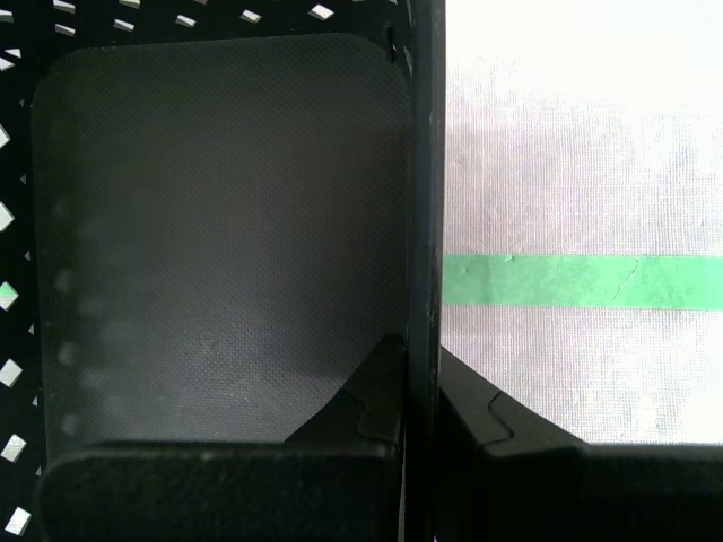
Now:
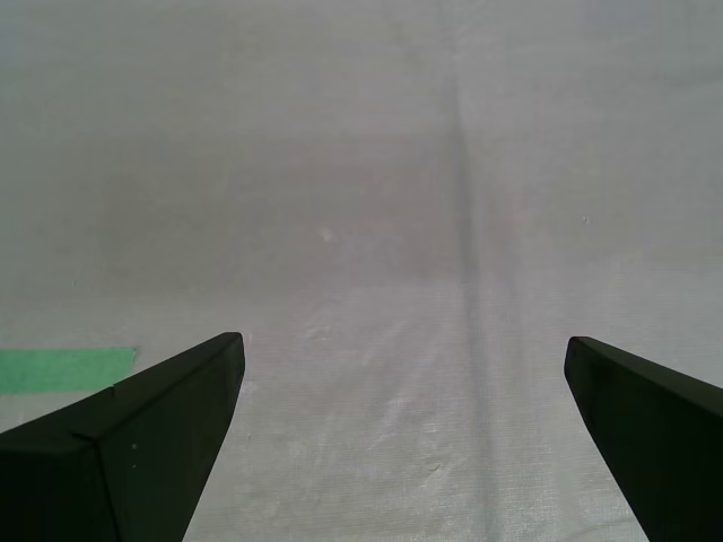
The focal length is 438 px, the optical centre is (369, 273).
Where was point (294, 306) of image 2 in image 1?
out of view
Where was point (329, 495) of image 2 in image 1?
out of view
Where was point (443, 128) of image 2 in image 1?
out of view
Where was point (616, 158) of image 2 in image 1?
out of view
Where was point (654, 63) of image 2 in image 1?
out of view
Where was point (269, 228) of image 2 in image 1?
out of view
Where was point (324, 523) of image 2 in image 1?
out of view
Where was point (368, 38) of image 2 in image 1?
out of view
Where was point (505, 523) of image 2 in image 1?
out of view
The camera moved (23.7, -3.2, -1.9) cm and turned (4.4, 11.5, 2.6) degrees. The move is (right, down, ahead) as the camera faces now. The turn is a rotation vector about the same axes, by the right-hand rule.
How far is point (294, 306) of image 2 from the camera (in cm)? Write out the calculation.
In image 1: out of view, so can't triangulate
Depth ≈ 21.0 cm
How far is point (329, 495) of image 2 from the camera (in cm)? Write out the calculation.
In image 1: out of view, so can't triangulate
Depth ≈ 19.6 cm
